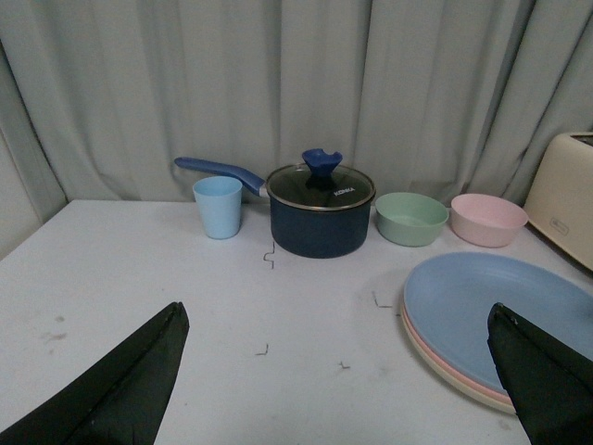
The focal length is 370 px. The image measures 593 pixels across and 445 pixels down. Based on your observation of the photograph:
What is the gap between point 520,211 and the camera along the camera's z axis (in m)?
0.629

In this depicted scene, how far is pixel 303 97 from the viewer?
1.877ft

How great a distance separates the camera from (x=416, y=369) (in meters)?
0.392

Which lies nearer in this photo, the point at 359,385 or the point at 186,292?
the point at 359,385

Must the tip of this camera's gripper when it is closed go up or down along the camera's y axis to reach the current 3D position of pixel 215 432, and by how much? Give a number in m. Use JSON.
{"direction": "down", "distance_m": 0.164}

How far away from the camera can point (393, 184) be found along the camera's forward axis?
0.663 m

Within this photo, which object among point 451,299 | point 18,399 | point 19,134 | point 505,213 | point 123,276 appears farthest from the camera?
point 505,213

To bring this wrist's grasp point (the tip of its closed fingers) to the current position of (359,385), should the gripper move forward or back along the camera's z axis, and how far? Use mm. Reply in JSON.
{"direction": "forward", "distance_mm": 274}

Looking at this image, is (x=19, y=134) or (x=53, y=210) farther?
(x=53, y=210)

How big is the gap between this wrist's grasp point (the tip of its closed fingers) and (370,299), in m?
0.401

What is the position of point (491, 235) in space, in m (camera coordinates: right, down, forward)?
(0.314, 0.013, 0.591)

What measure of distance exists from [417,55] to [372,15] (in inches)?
3.46

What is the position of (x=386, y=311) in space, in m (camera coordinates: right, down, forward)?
(0.114, 0.106, 0.467)

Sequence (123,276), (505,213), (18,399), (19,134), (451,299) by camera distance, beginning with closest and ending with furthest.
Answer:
1. (18,399)
2. (451,299)
3. (123,276)
4. (19,134)
5. (505,213)

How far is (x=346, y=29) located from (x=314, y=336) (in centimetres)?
41.6

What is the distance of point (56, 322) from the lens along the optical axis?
0.447m

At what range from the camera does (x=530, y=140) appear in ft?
2.066

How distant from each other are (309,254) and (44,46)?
48.7cm

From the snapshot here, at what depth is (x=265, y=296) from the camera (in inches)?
19.36

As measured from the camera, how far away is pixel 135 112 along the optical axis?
0.582 m

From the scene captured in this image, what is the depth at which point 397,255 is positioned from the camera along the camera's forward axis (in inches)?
22.79

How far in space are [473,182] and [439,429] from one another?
470 mm

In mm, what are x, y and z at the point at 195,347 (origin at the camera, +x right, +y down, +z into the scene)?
(-113, 135, 416)

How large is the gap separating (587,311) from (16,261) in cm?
77.2

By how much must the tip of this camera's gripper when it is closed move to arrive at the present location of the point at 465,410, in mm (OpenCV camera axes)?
(154, 153, 250)

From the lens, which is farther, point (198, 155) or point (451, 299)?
point (198, 155)

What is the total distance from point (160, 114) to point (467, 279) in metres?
0.523
